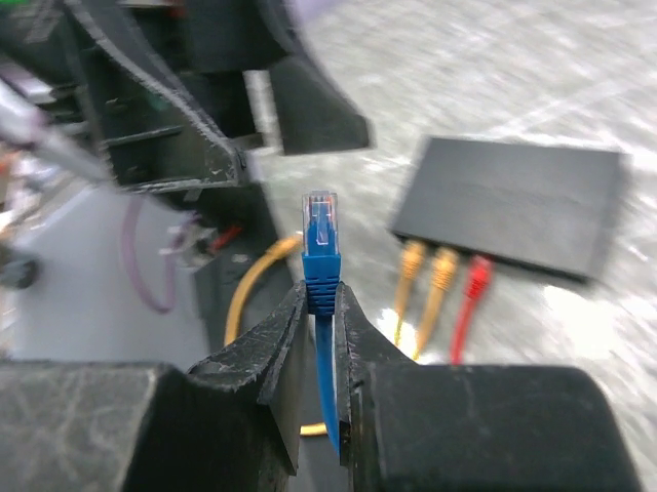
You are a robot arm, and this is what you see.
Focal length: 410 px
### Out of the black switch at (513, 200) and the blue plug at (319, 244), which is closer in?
The blue plug.

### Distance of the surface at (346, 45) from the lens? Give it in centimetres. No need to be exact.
53 cm.

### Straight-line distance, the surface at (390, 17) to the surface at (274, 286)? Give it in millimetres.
372 mm.

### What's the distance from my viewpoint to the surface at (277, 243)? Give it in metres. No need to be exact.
0.44 m.

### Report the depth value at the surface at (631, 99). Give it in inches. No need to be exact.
13 in.

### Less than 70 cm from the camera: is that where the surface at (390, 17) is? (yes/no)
Yes.

